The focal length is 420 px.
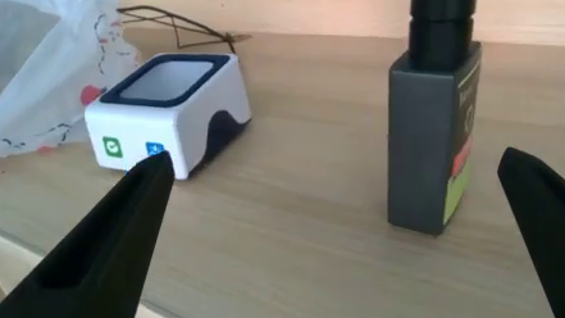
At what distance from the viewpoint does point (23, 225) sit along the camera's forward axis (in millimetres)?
304

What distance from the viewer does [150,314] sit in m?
0.223

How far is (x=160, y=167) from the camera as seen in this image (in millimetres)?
110

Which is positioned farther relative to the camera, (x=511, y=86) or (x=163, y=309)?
(x=511, y=86)

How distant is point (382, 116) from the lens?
1.202ft

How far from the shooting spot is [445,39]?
18.9 cm

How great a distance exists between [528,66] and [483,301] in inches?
12.65

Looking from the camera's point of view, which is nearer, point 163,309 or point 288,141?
point 163,309

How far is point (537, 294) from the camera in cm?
18.7

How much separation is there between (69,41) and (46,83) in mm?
46

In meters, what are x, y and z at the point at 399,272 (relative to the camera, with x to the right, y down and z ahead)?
(0.061, 0.060, 0.212)

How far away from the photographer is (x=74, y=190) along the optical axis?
0.329 meters

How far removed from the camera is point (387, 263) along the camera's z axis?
22.0 cm

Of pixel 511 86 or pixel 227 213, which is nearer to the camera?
pixel 227 213

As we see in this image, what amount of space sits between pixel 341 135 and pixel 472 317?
0.191 meters

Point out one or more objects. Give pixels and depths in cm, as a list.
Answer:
- bottle (434,112): 19.8 cm
- scanner (167,110): 30.4 cm

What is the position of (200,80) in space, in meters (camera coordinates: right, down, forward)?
(-0.065, -0.062, 0.337)

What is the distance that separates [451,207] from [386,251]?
48mm
